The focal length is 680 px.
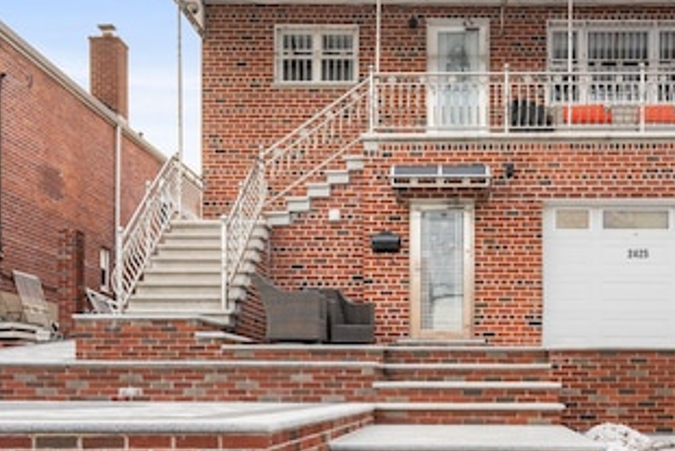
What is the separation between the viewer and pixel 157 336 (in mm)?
8208

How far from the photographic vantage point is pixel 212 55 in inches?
505

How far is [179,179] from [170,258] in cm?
174

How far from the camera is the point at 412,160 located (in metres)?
9.94

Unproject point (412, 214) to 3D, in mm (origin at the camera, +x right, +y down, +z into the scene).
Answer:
(1100, -146, 9892)

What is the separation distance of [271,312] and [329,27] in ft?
20.8

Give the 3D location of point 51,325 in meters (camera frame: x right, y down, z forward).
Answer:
(-5.75, 2.12, 14.93)

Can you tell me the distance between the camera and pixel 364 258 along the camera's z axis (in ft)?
32.7

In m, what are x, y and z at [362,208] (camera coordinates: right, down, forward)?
(0.39, -0.23, 10.07)

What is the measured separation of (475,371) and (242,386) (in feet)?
7.60

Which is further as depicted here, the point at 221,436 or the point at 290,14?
the point at 290,14

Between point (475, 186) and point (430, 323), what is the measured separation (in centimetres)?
206

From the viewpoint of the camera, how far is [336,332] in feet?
27.0

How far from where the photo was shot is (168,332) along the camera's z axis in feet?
26.9

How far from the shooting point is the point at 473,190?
968cm

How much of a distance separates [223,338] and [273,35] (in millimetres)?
6454

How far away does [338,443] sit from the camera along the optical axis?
4.02 metres

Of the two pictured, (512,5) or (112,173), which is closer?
(512,5)

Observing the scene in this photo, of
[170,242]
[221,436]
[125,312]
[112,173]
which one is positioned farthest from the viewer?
[112,173]

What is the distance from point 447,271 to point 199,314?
11.3 feet

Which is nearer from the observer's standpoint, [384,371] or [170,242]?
[384,371]

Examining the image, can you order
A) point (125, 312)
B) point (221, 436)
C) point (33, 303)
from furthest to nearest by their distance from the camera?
point (33, 303) → point (125, 312) → point (221, 436)

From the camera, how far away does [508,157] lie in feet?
31.8
